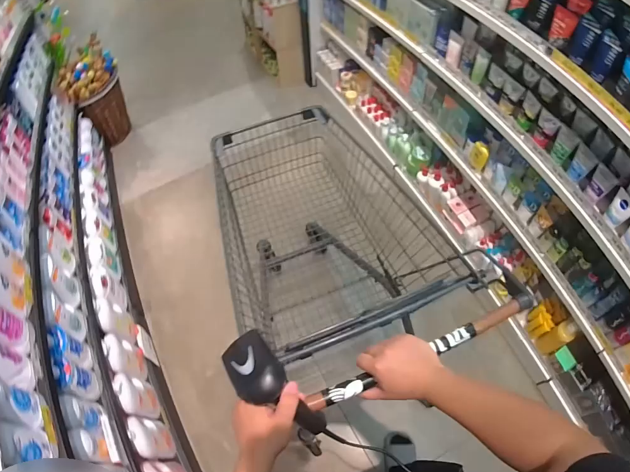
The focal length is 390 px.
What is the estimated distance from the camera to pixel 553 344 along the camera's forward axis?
119.9cm

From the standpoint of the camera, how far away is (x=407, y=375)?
488 mm

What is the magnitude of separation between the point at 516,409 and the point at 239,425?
0.344 m

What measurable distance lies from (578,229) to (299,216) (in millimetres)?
922

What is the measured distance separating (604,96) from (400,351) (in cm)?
76.0

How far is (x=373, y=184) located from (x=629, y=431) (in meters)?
1.251

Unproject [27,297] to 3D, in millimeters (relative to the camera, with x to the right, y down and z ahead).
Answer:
(-745, 154, 784)

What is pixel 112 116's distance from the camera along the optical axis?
1.967 metres

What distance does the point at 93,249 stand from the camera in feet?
4.503

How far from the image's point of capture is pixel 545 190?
1.069m

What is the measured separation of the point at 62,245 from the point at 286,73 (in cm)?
161.6

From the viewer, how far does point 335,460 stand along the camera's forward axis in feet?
4.121

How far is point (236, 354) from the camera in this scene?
1.585 feet

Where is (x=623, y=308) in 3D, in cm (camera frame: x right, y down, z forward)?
(90.9, 21.6, 86.2)

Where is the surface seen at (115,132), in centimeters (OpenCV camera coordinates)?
(-119.2, -61.1, 201.6)

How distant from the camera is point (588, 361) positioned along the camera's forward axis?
41.10 inches

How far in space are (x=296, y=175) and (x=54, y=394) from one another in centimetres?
102.1

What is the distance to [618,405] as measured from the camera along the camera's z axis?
3.039 feet
